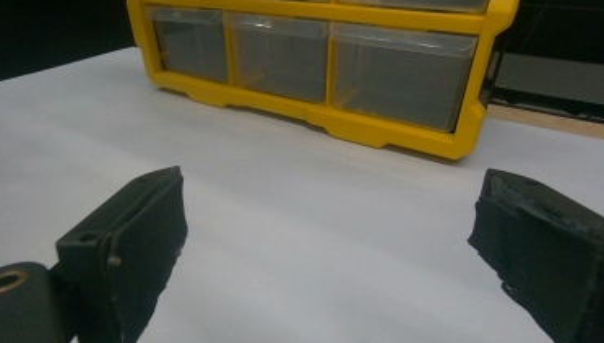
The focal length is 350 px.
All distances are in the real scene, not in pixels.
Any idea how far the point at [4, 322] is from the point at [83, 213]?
230 mm

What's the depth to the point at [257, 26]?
336 mm

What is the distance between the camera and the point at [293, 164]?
308 mm

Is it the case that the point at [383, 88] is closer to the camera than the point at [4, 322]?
no

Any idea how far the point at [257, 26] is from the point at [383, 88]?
135 mm

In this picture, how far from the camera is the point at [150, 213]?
76 mm

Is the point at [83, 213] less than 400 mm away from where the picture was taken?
yes

